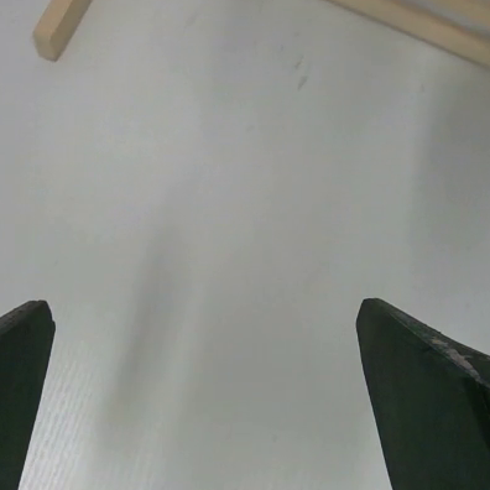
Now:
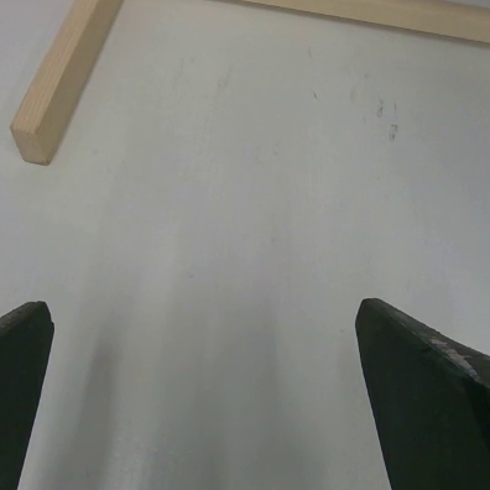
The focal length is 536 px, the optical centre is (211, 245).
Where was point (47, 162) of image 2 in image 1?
[56, 59]
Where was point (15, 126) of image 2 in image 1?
[36, 33]
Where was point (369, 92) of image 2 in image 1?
[298, 51]
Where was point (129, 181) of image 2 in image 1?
[110, 85]
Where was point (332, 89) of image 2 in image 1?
[271, 44]
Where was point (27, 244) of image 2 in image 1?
[35, 116]
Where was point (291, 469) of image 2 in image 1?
[174, 285]
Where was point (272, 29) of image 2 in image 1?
out of view
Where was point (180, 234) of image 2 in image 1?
[138, 130]
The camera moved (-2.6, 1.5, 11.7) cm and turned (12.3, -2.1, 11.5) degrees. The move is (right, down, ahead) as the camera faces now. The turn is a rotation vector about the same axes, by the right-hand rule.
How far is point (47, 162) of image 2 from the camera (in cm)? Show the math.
In image 1: (56, 59)
Lens distortion: small
With the camera's turn undone = (56, 59) rotated by (-12.3, 2.1, -11.5) degrees = (62, 212)
Shift in y = 212 - 162 = 50 px
Pixels from centre = 212 - 245 = -33 px
Depth = (focal length · move down - pixels from centre · move ahead) / shift = (536 · 1.5 - (-33) · 11.7) / 50 = (804 - (-386.1)) / 50 = 1190.1 / 50 = 23.8 cm
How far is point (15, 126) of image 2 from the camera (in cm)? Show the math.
In image 1: (36, 33)
Lens distortion: small
With the camera's turn undone = (36, 33) rotated by (-12.3, 2.1, -11.5) degrees = (41, 192)
Shift in y = 192 - 126 = 66 px
Pixels from centre = 192 - 245 = -53 px
Depth = (focal length · move down - pixels from centre · move ahead) / shift = (536 · 1.5 - (-53) · 11.7) / 66 = (804 - (-620.1)) / 66 = 1424.1 / 66 = 21.6 cm
